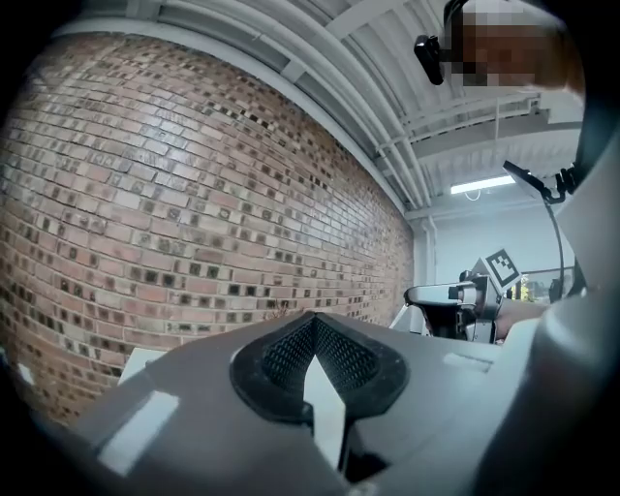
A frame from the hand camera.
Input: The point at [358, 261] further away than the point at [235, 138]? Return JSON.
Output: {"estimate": true}
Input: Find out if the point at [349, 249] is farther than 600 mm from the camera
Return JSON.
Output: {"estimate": true}
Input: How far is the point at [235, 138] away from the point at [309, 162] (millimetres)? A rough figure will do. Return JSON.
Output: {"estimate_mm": 483}
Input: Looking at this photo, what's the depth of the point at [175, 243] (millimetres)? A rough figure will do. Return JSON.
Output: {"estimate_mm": 419}
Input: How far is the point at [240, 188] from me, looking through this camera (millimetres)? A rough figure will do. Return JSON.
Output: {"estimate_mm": 597}
